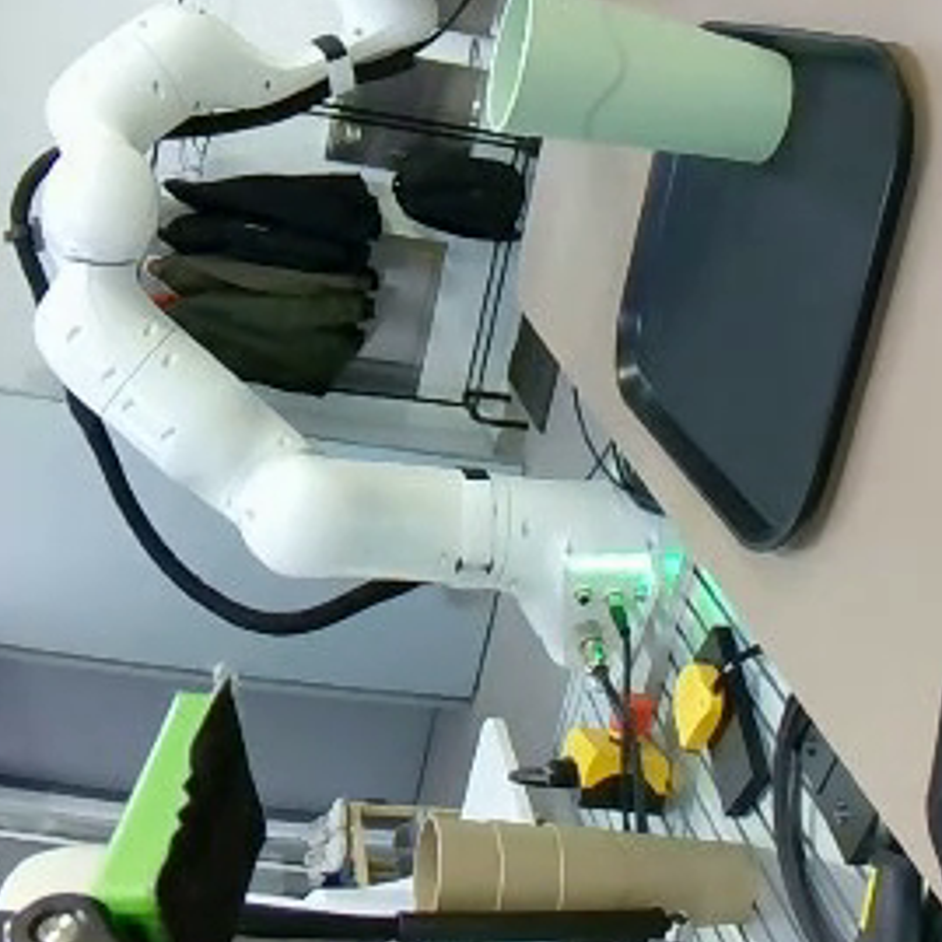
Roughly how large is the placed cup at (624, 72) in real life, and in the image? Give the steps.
True size ≈ 16.8 cm
Edge pixels: (497, 53), (791, 98)
Size in pixels = √((791 − 497)² + (98 − 53)²) = 297 px
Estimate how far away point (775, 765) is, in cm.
88.6
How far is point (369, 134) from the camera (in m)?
4.60
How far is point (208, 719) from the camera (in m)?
0.13
